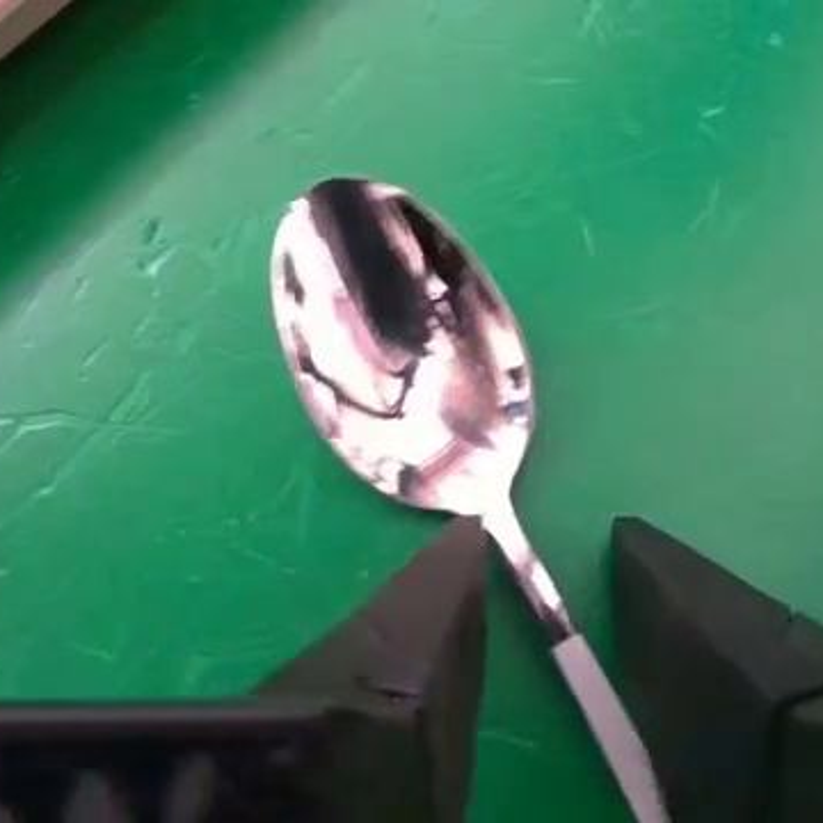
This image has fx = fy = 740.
### The spoon right of the gripper?
No.

### Do the fingers need to come up or go down in the wrist cam's view to aim at the spoon? Use a full sentence.
To point right at the spoon, the image-frame shift for the gripper is up.

### Ignoring left-right and up-down, how far ahead of the fingers along the tool axis is the spoon? Use a full sentence.
For the fingertips to be even with the spoon, the arm must advance 1.0 centimetres.

